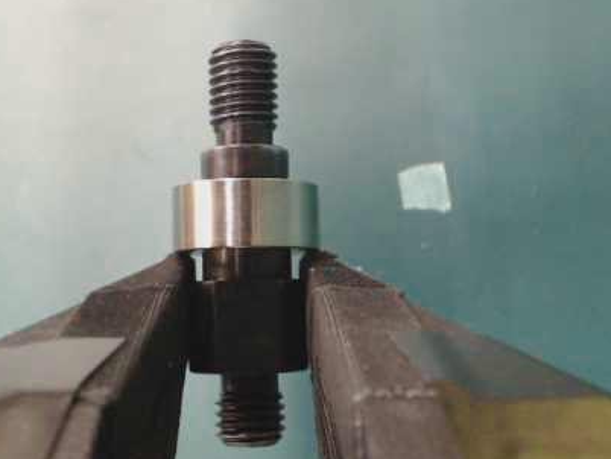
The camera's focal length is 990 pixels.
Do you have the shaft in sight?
Yes.
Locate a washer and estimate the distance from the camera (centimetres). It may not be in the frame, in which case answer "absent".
(246,213), 15.7 cm
